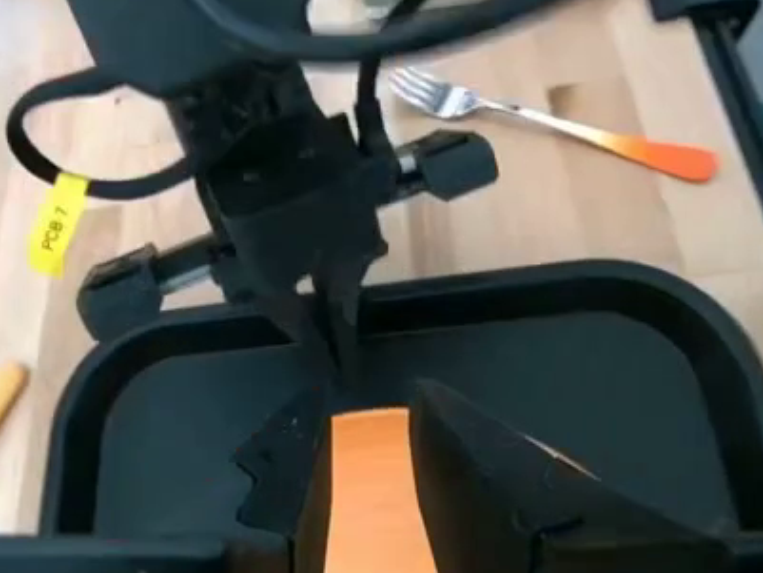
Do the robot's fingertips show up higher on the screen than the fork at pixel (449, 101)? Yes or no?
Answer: No.
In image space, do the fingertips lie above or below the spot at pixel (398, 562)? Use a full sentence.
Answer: The fingertips appear above the spot at pixel (398, 562) in the camera image.
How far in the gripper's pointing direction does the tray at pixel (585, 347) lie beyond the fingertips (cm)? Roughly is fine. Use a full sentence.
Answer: The axial distance from the jaws to the tray at pixel (585, 347) is 19 centimetres.
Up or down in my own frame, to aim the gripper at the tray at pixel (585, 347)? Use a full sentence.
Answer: For pointing at the tray at pixel (585, 347), the required vertical shift in the tool frame is down.
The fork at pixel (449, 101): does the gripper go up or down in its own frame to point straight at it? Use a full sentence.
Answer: To aim directly at the fork at pixel (449, 101), the end effector must shift, in its own frame, up.
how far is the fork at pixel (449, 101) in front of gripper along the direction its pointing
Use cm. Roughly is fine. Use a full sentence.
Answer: Projected onto the approach axis, the distance from the fingertips to the fork at pixel (449, 101) comes to 31 centimetres.
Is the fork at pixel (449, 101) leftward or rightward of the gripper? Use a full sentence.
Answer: Compared with the jaws, the fork at pixel (449, 101) is off to the right.
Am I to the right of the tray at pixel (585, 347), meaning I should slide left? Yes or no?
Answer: No.
